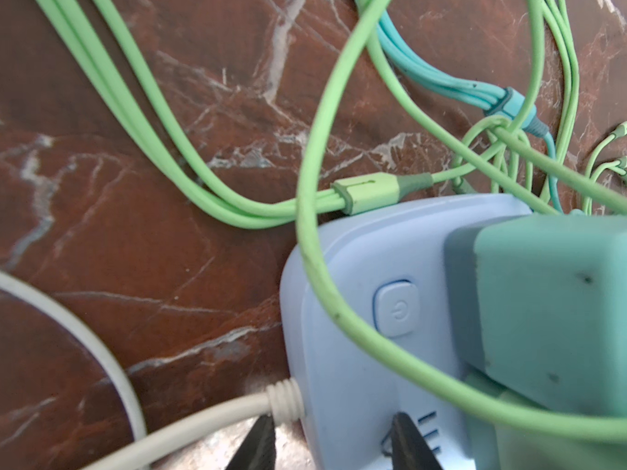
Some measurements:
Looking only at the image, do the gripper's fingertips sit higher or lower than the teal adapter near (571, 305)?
The gripper's fingertips are lower in the image.
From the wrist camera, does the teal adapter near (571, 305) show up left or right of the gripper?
Easy: right.
